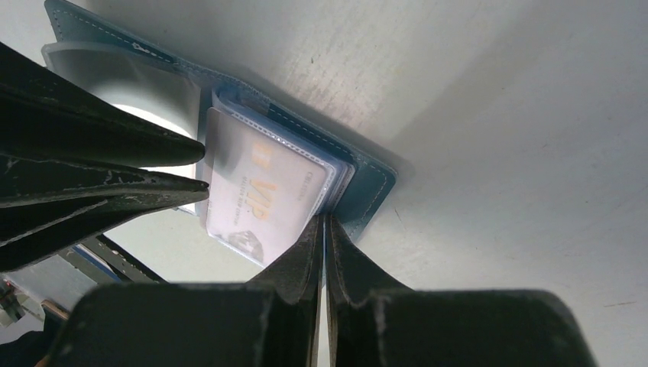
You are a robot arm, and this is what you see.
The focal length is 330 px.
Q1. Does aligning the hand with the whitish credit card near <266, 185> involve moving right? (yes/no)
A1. no

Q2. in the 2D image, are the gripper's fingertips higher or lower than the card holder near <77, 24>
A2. In the 2D image, the gripper's fingertips appear lower than the card holder near <77, 24>.

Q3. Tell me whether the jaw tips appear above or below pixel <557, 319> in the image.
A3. In the image, the jaw tips are above pixel <557, 319>.

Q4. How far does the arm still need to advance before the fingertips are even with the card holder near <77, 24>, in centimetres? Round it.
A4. Around 6 cm to go.

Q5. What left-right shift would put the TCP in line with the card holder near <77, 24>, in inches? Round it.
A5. It comes to 4 in left.

